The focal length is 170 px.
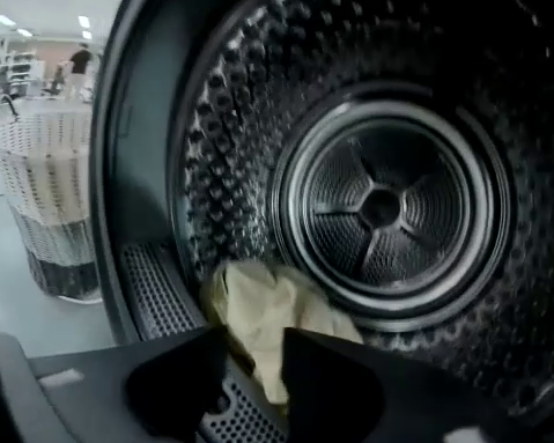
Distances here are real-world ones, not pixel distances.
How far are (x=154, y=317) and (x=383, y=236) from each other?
1.415 feet

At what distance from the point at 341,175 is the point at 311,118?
148 millimetres

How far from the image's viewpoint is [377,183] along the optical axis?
362mm

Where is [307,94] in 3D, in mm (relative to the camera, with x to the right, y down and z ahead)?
(69, -270, 335)

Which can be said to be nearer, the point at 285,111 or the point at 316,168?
the point at 285,111

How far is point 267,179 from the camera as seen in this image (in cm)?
42.9

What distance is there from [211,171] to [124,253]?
0.202 metres

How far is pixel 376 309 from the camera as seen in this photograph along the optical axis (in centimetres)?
36.6

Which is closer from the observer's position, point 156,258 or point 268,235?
point 156,258

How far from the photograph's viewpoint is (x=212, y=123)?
0.830ft

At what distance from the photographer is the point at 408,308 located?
331 millimetres

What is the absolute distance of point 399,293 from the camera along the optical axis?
35.1cm

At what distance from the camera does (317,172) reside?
42.1cm

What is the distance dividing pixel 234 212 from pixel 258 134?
0.167 metres

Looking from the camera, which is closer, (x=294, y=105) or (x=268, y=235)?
(x=294, y=105)

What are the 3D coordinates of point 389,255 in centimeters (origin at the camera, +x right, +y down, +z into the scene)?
(25.6, 7.0, 36.3)

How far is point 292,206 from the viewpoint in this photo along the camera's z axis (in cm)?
44.9

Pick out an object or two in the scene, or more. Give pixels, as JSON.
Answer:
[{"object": "crumpled pale-yellow cloth", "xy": [275, 311]}]
